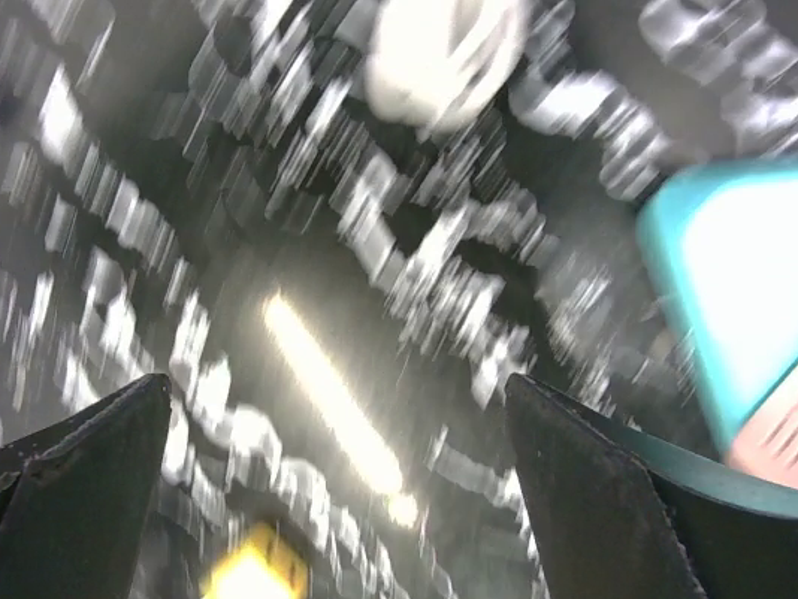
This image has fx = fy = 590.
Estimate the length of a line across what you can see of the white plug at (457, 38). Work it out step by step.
Physical size ≈ 6.1 cm
Edges: (374, 35), (523, 42)
Apparent size = sqrt((523 - 374)^2 + (42 - 35)^2) = 149 px
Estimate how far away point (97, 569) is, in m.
0.11
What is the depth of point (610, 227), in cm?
24.7
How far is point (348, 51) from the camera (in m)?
0.25
